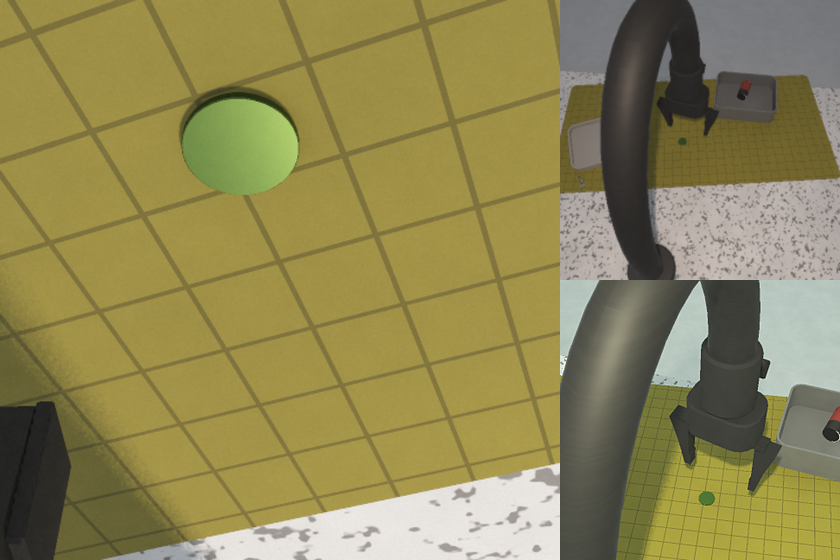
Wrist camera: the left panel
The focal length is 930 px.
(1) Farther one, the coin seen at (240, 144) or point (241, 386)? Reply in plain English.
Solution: Checking the coin seen at (240, 144) against point (241, 386), the farther from the camera turns out to be point (241, 386).
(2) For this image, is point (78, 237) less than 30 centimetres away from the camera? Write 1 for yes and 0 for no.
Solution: 1
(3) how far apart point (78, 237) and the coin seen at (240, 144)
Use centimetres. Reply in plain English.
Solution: Point (78, 237) and the coin seen at (240, 144) sit about 4.0 centimetres from each other.
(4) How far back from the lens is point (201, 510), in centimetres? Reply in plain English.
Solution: Relative to the camera, point (201, 510) sits at a depth of 24.6 centimetres.
